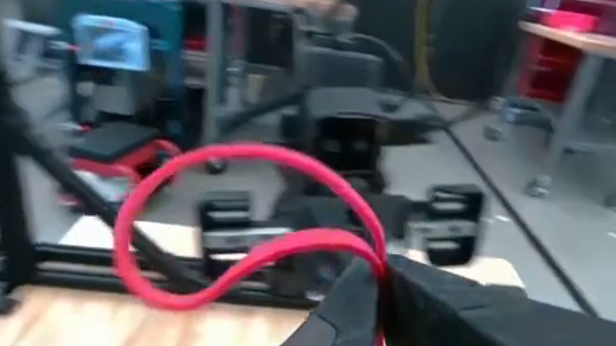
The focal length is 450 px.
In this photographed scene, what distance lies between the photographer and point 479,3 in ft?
13.978

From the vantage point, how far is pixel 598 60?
8.988 ft

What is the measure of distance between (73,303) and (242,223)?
17.59 inches

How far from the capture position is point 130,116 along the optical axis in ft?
8.306

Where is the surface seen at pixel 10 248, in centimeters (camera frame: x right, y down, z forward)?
(-38.8, 9.9, 59.8)

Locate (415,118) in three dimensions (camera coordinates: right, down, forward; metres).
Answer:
(0.073, -0.037, 0.304)

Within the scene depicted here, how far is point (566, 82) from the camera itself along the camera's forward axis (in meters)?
4.165

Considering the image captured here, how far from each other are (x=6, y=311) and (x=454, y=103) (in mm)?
4617

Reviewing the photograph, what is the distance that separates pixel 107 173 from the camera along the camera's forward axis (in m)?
1.950

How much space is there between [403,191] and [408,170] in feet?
1.185

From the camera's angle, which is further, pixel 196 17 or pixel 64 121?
pixel 196 17

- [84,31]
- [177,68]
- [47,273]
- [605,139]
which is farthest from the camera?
[605,139]

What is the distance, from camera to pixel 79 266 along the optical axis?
65.1cm

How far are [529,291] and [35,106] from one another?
3160 millimetres

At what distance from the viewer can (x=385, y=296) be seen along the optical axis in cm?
8.2

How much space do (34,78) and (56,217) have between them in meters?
2.104

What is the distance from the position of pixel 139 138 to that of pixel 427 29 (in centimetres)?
322.9

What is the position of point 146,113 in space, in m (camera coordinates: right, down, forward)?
(-0.907, -0.335, 2.604)

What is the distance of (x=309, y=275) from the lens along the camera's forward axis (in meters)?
0.263

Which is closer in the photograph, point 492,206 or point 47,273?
point 47,273

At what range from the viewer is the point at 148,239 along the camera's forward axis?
616 millimetres

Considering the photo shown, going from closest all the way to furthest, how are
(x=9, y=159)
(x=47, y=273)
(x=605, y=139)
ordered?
(x=9, y=159), (x=47, y=273), (x=605, y=139)

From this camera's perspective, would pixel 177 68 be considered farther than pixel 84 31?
Yes
